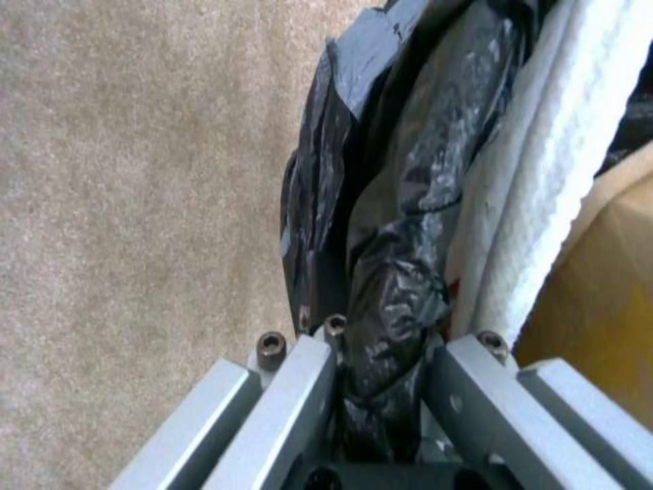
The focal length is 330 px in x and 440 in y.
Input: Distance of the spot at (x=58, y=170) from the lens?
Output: 28.9cm
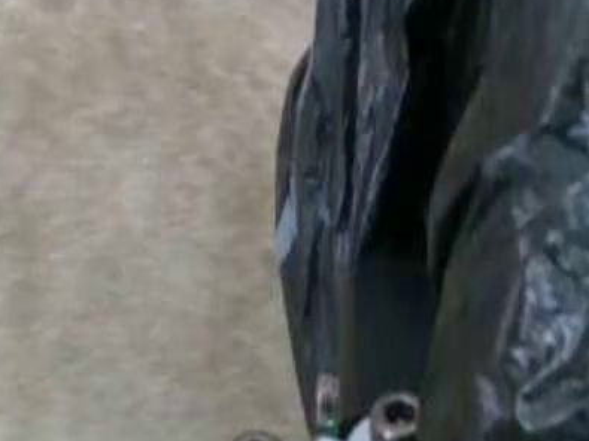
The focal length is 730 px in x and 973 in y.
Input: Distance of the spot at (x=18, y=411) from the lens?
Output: 31.2cm
